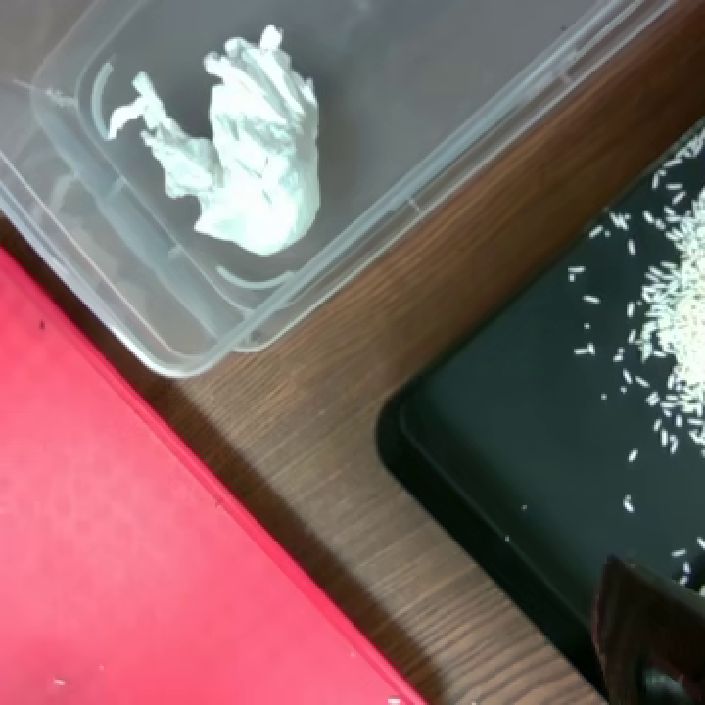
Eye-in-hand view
Q: Relative move from jaws to the crumpled tissue?
(a) 25 mm left / 40 mm down / 228 mm forward (b) 25 mm right / 40 mm down / 228 mm forward (c) 25 mm right / 40 mm up / 228 mm forward (d) 25 mm left / 40 mm up / 228 mm forward
A: d
Q: Is the large red tray @ [20, 488] beyond where the jaws end up after a 500 mm advance along their pointing direction?
(a) Yes (b) No
A: b
Q: distance camera the black tray @ [551, 451]
(a) 307 mm (b) 2924 mm (c) 651 mm (d) 1379 mm
A: a
Q: The gripper needs to line up with the large red tray @ [20, 488]; what side-to-side move does that take?
(a) 158 mm left (b) 158 mm right
A: a
Q: What lateral correction lines the TCP up with the black tray @ [551, 451]?
(a) 126 mm right (b) 126 mm left
A: a
